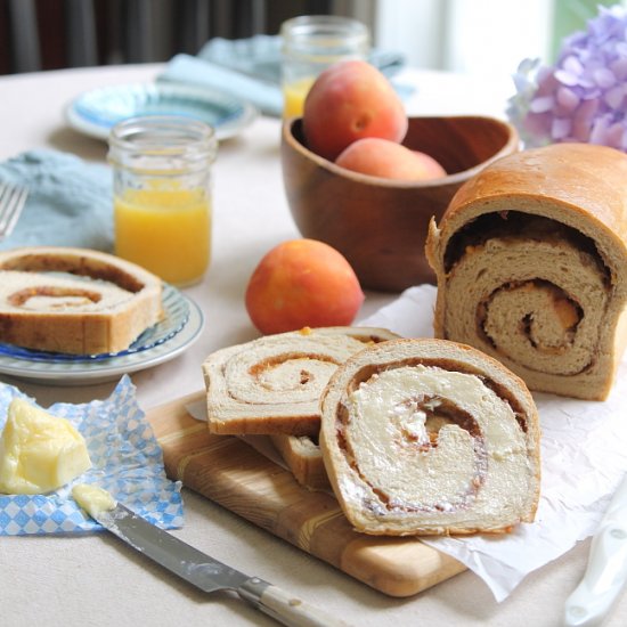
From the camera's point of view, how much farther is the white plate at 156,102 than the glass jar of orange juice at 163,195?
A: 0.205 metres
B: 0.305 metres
B

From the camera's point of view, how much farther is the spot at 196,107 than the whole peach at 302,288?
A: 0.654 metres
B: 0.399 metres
B

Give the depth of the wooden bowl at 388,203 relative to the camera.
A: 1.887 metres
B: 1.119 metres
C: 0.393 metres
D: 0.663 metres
B

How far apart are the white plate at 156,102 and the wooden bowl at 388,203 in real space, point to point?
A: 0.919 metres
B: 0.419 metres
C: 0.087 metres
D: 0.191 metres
B

